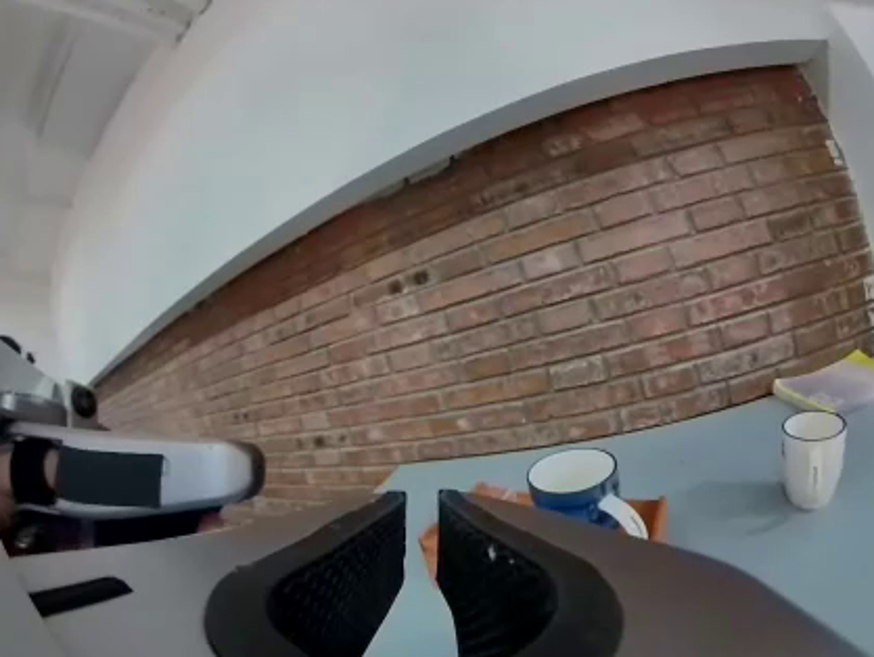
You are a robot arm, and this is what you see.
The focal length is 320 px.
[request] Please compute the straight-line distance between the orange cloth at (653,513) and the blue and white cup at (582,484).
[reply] roughly 0.121 m
